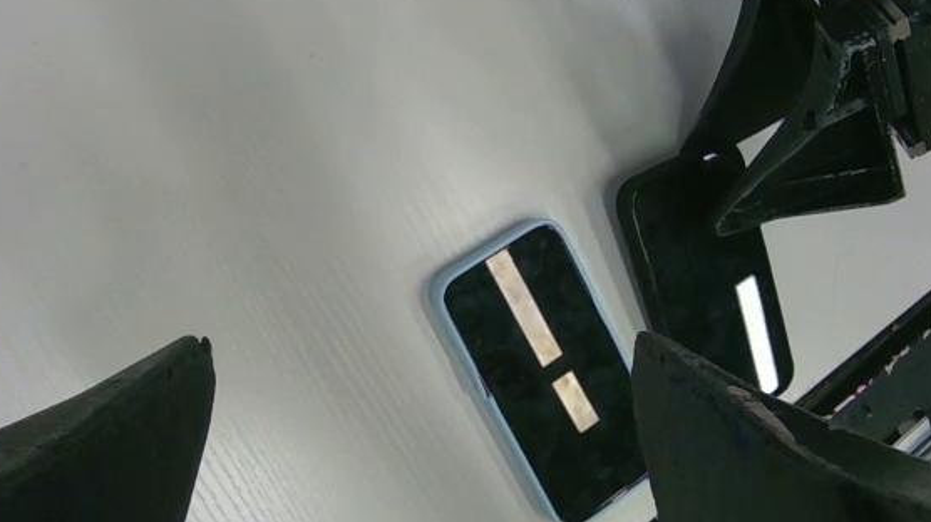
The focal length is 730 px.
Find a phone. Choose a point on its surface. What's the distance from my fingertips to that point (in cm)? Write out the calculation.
Where the fingertips would meet: pixel (418, 348), depth ≈ 14.9 cm
Phone: pixel (543, 357), depth ≈ 35.5 cm
Forward = object depth − fingertip depth = 35.5 − 14.9 = 20.6 cm
Right of the fingertips ≈ 5.8 cm
Down from the fingertips ≈ 3.0 cm
Total distance = √(forward² + right² + down²) = √(20.6² + 5.8² + 3.0²) = 21.6 cm
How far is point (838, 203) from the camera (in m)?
0.328
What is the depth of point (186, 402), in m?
0.131
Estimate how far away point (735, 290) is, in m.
0.392
